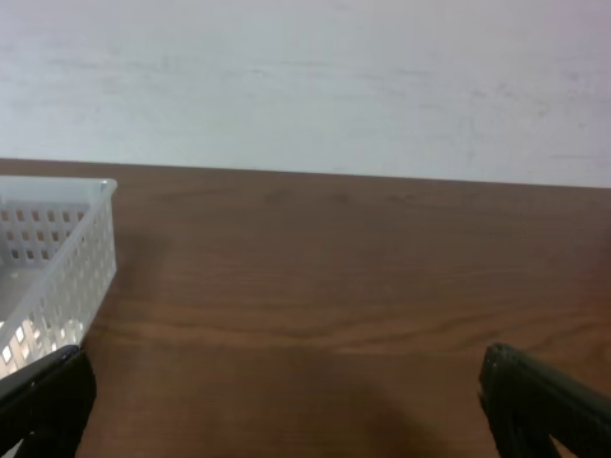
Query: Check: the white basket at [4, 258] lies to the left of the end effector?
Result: Yes.
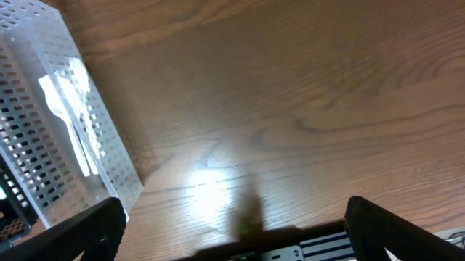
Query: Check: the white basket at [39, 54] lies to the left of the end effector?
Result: Yes.
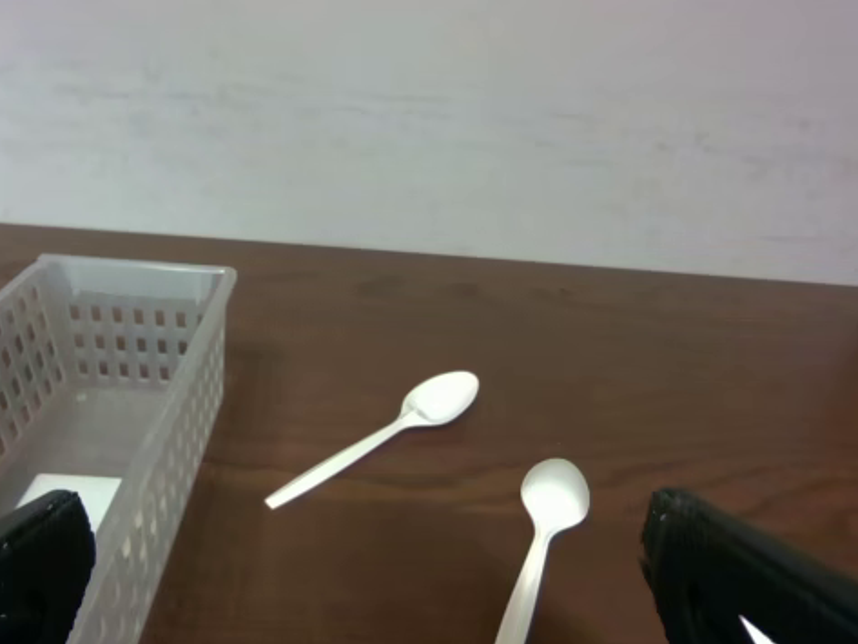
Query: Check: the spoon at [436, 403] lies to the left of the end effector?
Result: No.
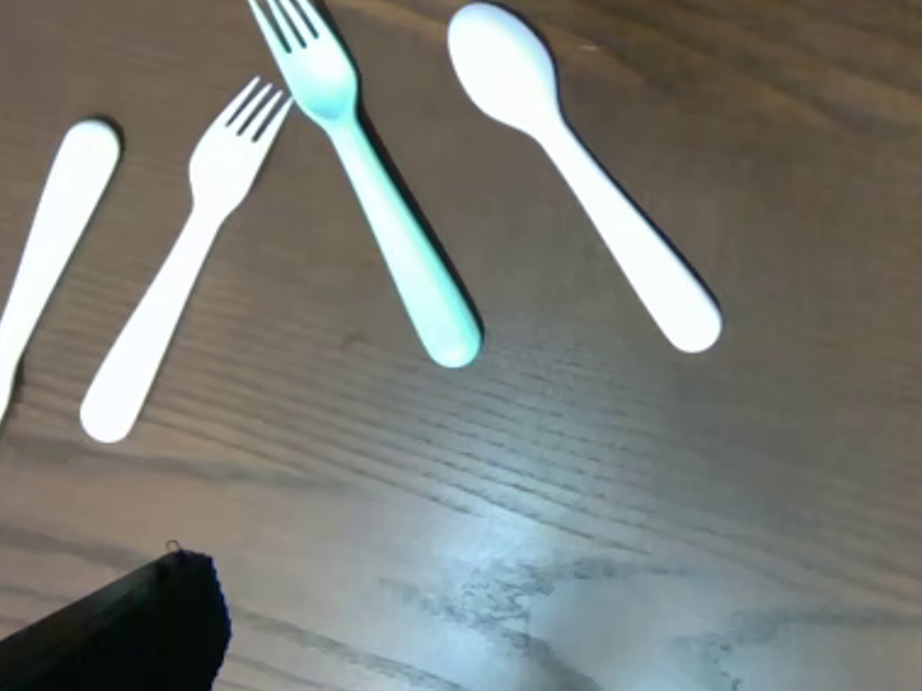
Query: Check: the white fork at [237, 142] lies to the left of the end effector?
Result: Yes.
